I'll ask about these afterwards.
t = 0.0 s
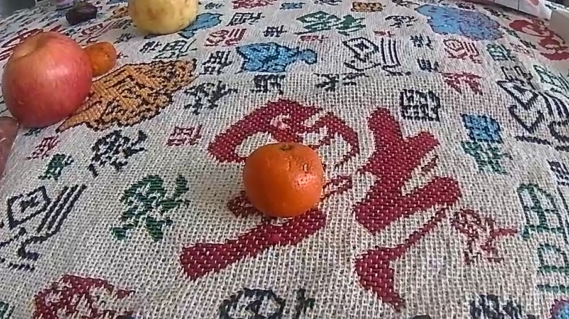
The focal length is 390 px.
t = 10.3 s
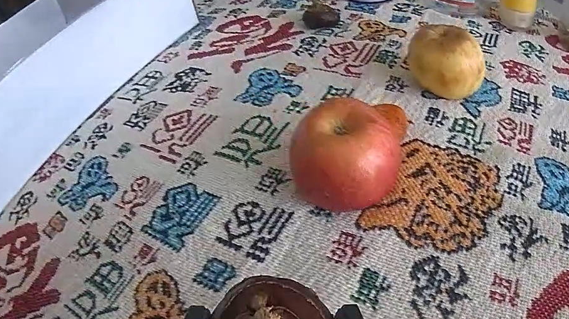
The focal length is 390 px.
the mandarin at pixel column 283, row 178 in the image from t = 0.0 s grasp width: 3.2 cm
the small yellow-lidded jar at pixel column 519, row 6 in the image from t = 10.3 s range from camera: 32.3 cm
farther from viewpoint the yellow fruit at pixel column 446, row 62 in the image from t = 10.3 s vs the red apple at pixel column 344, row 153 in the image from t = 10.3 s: the yellow fruit
